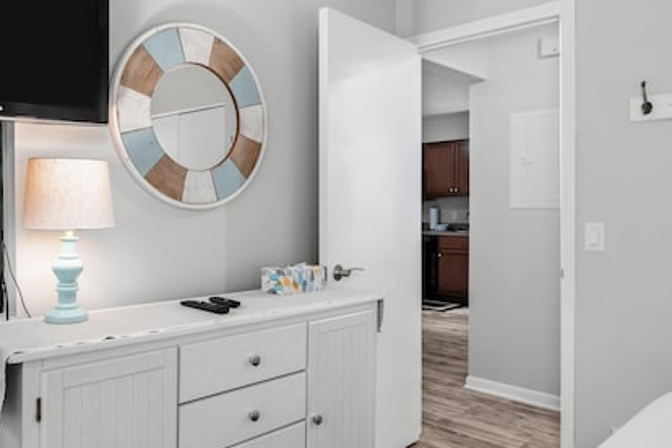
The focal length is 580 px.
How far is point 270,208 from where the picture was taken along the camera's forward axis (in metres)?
2.64

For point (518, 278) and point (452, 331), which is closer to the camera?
point (518, 278)

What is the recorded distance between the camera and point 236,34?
2.48 metres

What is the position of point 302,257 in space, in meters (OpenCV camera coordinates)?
(-0.17, 0.16, 2.81)

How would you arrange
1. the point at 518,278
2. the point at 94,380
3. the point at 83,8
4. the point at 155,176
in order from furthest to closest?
the point at 518,278
the point at 155,176
the point at 83,8
the point at 94,380

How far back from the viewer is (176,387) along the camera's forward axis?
1671mm

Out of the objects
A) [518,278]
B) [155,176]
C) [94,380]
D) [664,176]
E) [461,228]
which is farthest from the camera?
[461,228]

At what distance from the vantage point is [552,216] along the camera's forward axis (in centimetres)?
394

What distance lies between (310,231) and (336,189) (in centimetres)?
29

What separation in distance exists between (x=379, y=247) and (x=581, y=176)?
0.99 m

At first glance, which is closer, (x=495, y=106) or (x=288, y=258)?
(x=288, y=258)

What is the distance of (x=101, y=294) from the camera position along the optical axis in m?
1.99

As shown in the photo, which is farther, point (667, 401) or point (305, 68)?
point (305, 68)

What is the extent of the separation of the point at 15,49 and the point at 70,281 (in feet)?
2.33

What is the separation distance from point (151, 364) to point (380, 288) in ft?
5.09

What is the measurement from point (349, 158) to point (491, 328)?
2035 mm

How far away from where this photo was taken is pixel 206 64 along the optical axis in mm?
2298

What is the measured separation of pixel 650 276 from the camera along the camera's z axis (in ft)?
8.60

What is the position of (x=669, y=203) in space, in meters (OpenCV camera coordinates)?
(1.40, -0.09, 2.57)

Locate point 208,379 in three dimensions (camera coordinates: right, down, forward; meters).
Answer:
(-0.39, 0.48, 1.76)

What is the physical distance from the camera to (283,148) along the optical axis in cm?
270

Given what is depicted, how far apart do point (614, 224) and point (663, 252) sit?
8.6 inches

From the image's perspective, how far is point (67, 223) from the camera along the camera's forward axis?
1597 mm
